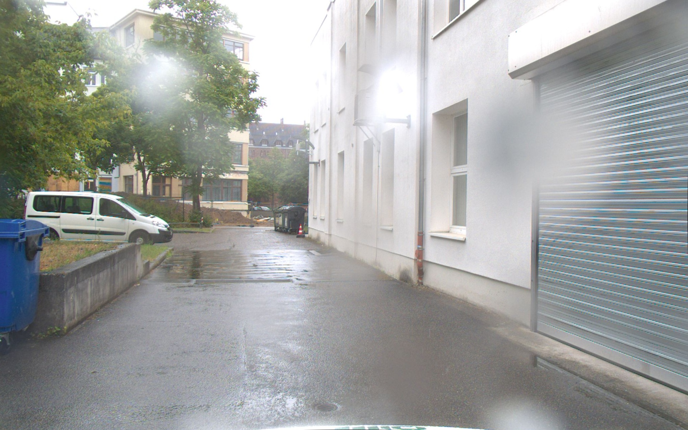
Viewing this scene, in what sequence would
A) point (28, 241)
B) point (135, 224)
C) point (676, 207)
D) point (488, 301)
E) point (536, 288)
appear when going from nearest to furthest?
point (676, 207) < point (28, 241) < point (536, 288) < point (488, 301) < point (135, 224)

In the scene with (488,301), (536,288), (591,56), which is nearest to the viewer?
(591,56)

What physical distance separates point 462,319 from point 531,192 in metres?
1.96

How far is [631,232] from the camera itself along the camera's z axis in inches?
231

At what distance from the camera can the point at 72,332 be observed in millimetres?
6852

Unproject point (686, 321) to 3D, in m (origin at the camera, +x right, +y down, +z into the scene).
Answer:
(3.02, 0.94, 5.19)

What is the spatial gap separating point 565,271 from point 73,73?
410 inches

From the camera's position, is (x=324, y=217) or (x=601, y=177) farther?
(x=324, y=217)

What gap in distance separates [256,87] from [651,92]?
3644 cm

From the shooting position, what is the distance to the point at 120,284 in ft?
33.1

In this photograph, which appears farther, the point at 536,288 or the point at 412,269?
the point at 412,269

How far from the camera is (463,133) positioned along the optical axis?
38.2ft

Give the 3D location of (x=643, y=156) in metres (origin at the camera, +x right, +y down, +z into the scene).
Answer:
(2.90, -0.52, 5.70)

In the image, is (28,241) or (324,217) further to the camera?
(324,217)

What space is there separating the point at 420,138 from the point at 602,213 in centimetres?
605

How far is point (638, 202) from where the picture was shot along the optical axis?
572 cm

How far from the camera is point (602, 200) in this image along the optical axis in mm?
6309

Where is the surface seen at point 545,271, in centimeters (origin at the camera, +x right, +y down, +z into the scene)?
(254, 74, 749)

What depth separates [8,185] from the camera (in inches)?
421

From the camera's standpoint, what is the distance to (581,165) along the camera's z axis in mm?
6626

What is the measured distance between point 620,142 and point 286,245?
1728 cm

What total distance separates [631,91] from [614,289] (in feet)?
6.42

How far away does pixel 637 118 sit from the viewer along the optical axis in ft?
19.0
